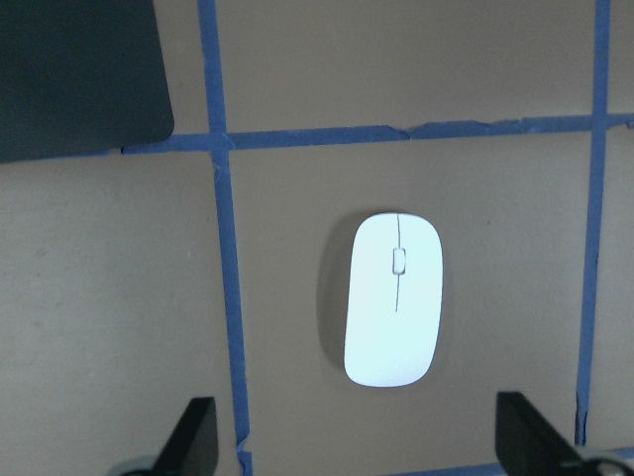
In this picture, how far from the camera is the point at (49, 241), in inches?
10.9
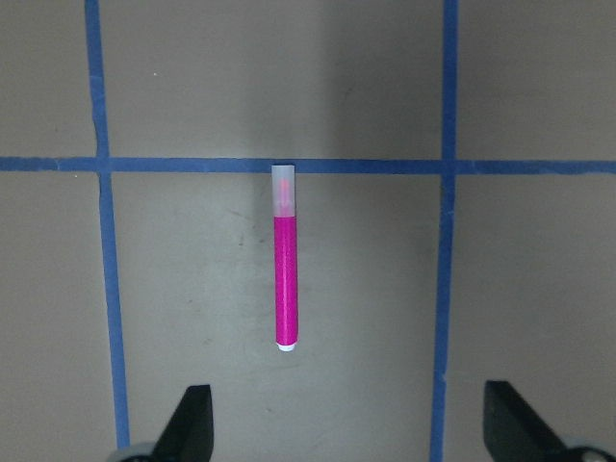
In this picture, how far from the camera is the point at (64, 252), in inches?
12.6
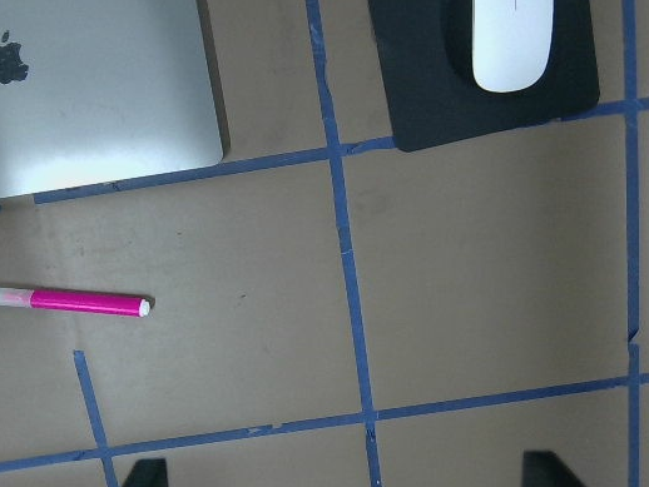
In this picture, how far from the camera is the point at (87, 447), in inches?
20.7
